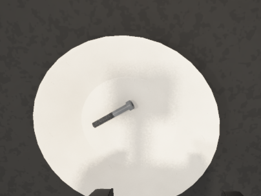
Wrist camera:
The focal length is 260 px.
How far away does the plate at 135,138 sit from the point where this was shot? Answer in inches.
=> Depth: 8.7 inches.
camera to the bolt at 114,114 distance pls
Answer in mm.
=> Estimated at 209 millimeters.
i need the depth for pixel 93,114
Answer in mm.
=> The camera is 218 millimeters from pixel 93,114.
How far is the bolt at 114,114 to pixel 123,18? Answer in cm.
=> Roughly 7.2 centimeters in a straight line.
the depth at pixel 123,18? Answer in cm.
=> 19.7 centimeters from the camera.
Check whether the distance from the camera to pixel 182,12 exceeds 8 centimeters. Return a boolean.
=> True
